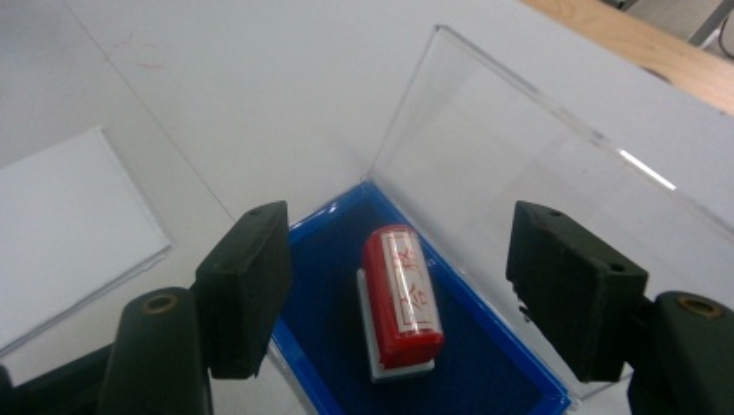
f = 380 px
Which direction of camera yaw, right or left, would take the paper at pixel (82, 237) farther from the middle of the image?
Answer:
right
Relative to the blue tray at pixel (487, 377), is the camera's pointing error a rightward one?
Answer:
no
